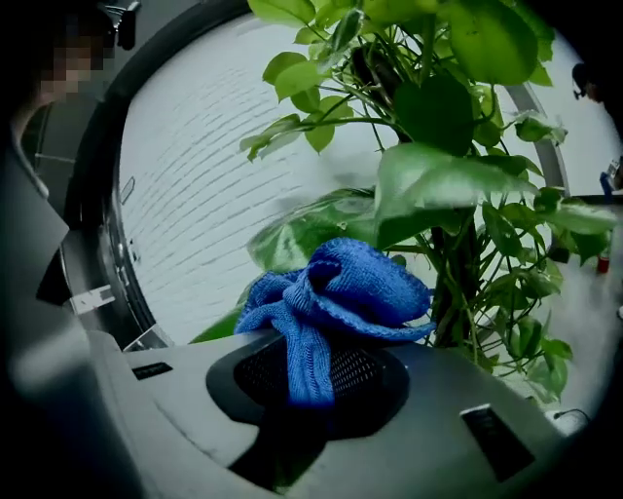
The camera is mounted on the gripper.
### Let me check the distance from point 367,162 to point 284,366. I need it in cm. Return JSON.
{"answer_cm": 65.6}

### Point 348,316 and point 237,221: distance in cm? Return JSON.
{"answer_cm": 64.8}

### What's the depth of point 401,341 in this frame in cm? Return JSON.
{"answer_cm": 6.4}

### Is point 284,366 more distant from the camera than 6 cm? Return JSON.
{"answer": true}

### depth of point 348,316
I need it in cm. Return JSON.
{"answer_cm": 7.2}

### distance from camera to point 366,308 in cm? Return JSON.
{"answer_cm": 7.9}

